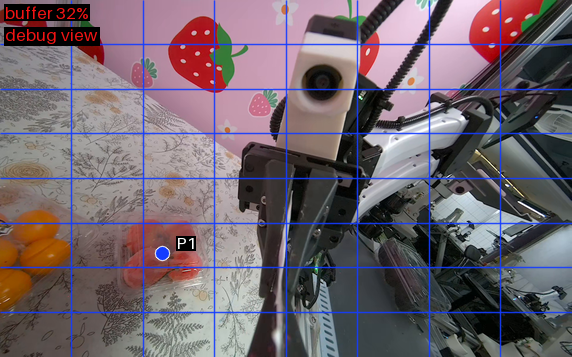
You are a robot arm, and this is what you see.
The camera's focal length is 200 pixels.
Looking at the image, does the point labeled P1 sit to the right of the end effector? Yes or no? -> no
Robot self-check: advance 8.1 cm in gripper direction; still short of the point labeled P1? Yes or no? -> yes
